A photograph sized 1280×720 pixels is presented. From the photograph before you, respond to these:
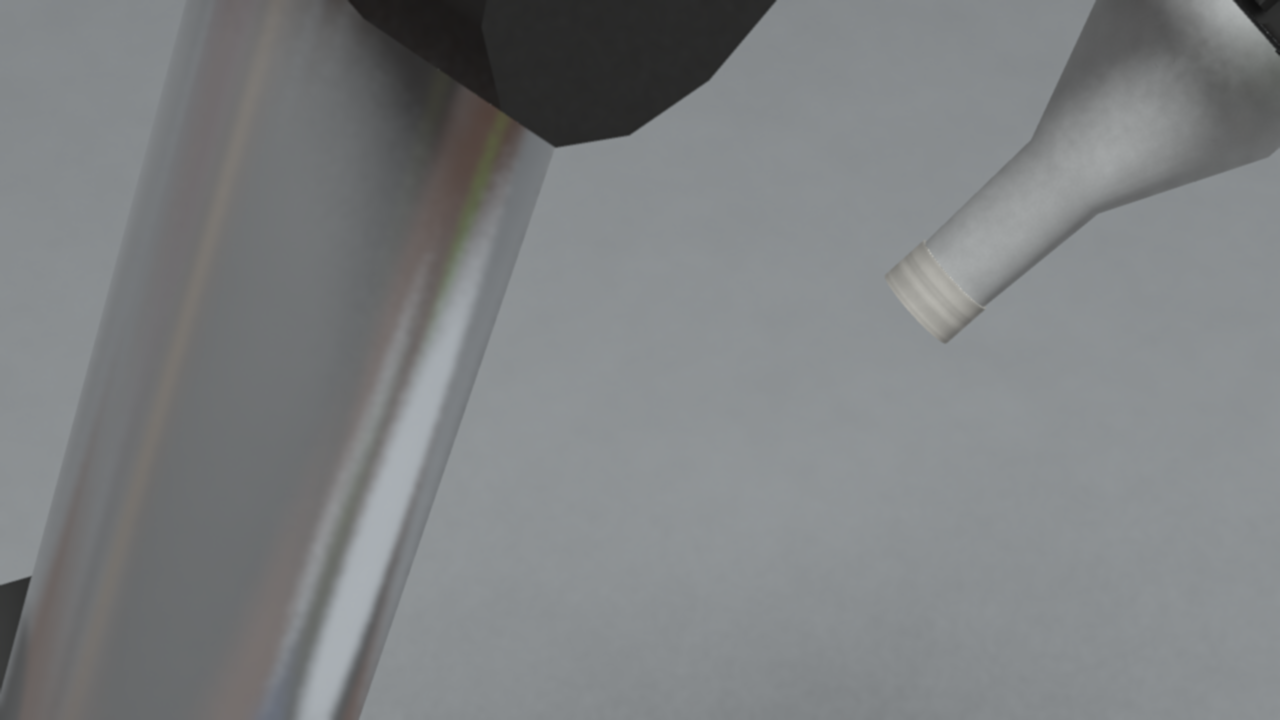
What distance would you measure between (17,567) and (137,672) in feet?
4.746

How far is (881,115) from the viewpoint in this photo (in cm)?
235.6

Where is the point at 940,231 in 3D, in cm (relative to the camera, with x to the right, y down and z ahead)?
(9.6, -4.1, 90.8)

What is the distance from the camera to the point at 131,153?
2278 mm

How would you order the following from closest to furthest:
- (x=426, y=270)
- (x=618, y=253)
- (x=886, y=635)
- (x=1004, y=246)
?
(x=426, y=270) → (x=1004, y=246) → (x=886, y=635) → (x=618, y=253)

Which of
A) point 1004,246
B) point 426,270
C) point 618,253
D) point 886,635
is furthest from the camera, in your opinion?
point 618,253

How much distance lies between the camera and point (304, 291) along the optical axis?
52.8 centimetres

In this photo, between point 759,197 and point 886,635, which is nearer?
point 886,635

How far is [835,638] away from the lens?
77.53 inches

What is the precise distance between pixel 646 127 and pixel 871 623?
1.762ft

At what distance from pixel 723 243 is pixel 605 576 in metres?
0.356

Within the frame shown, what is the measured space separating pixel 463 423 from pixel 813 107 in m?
0.461

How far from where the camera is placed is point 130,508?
0.559 metres

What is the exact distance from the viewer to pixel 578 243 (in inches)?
87.86

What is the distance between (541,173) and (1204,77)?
368mm

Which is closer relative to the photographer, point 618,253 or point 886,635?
point 886,635

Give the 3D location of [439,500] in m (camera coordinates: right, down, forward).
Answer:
(-0.144, 0.101, 2.039)

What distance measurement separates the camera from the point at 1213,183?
231.8 centimetres

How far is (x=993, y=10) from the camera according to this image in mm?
2460

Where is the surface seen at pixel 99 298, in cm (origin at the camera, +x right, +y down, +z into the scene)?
(-41.2, -4.7, 216.3)

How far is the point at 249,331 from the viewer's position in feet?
1.753

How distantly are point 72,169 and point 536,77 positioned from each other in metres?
1.827
